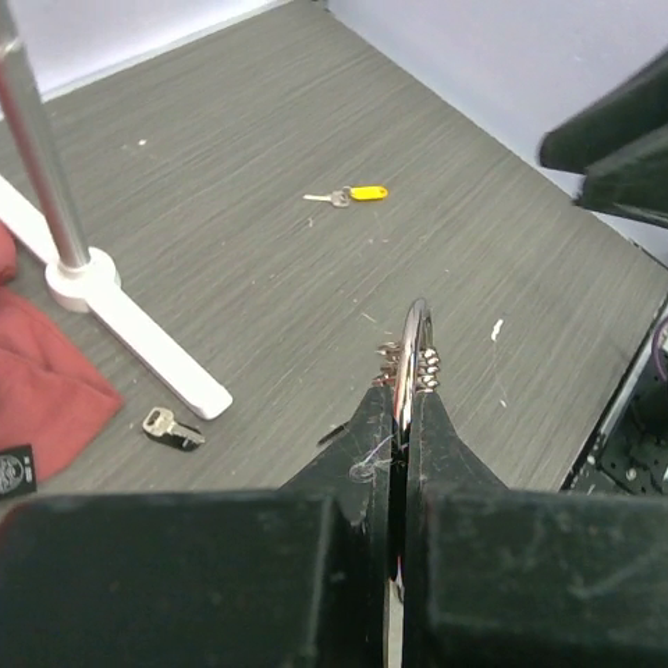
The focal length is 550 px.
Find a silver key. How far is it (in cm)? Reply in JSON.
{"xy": [162, 427], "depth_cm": 47.0}
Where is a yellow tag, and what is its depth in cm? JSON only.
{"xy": [363, 194], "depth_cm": 66.7}
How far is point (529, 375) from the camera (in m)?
0.613
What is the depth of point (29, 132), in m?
0.349
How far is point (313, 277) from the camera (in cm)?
59.4
